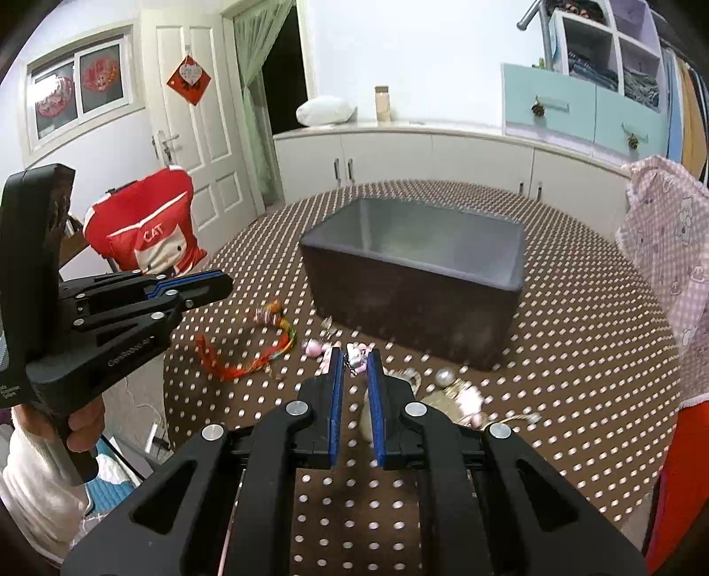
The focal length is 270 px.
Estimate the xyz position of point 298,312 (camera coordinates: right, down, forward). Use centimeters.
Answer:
(-4.5, 1.8, 22.2)

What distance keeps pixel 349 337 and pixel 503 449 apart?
146 millimetres

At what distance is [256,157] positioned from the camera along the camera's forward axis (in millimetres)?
2086

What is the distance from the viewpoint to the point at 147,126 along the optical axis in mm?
1069

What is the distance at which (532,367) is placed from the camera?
15.3 centimetres

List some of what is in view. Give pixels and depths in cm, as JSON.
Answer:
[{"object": "red diamond hanging", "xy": [189, 80], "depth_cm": 119.2}]

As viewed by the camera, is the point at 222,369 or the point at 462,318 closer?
the point at 462,318

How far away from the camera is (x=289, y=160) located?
118.6 centimetres

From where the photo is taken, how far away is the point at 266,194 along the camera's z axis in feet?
7.622

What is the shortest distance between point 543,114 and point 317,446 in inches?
43.26

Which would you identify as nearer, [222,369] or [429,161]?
[222,369]

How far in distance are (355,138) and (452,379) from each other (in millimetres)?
1060

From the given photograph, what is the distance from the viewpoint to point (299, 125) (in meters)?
1.952

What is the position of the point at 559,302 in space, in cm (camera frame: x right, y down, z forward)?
(18.4, 1.2, 19.4)

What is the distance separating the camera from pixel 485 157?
0.786 metres

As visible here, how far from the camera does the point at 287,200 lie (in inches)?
53.11

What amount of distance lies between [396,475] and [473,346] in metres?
0.086

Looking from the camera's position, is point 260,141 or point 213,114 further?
point 260,141
